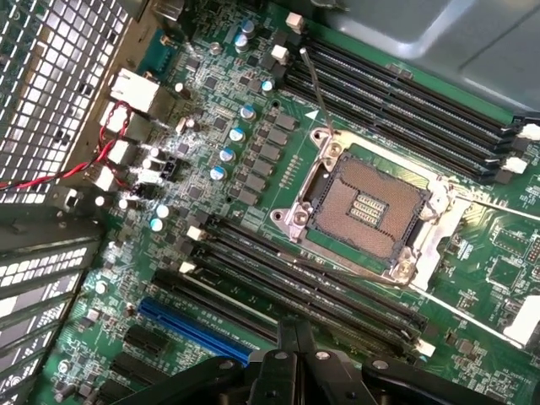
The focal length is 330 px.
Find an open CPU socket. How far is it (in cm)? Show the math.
Position in the image: (367, 207)
Endpoints: (306, 179), (437, 244)
Span in the image = √((437 − 306)² + (244 − 179)²) = 146 px
True span ≈ 8.6 cm
Distance = focal length × true span ÷ span in the image = 330 × 8.6 ÷ 146 = 19.4 cm
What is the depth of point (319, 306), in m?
0.204
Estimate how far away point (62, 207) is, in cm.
18.9
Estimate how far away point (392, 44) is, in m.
0.198
